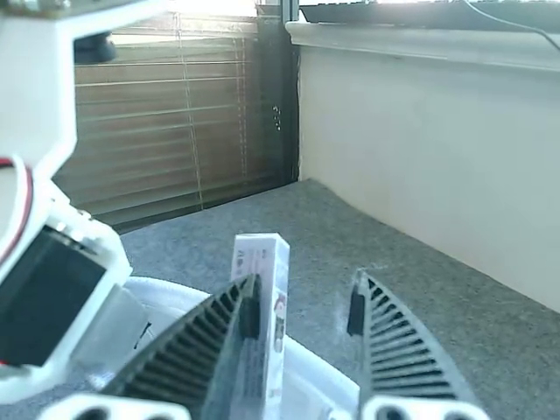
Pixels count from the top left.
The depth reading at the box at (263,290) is 12.5cm.
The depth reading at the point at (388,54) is 48.6cm.
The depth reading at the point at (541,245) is 40.1cm.
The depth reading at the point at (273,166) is 68.9cm.
